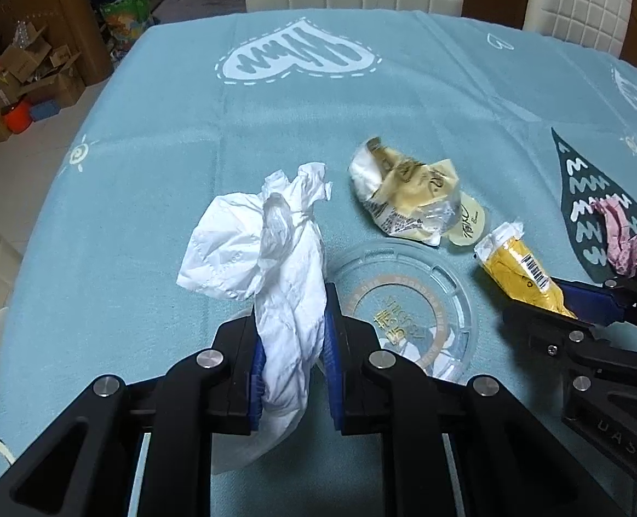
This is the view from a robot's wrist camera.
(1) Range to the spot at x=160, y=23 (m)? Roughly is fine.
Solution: 2.01 metres
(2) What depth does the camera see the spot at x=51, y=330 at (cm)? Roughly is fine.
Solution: 16 centimetres
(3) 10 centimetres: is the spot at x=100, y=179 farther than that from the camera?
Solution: yes
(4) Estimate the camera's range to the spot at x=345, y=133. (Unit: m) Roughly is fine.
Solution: 0.24 metres
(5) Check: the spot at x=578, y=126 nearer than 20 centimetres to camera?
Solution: no
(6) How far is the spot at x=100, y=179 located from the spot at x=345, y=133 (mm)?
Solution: 193 millimetres
